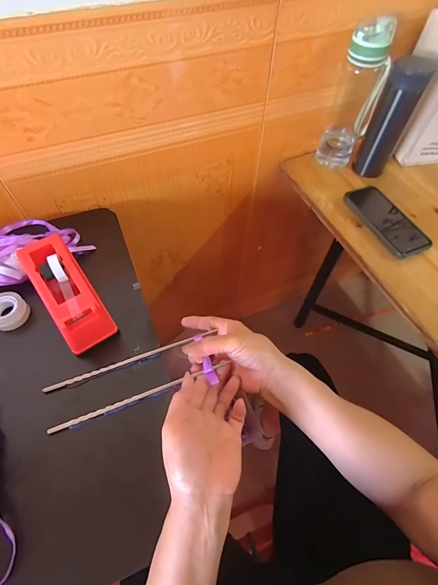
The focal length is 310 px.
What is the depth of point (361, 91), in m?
0.534
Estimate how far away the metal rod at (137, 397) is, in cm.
37.1
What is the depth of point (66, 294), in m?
0.375
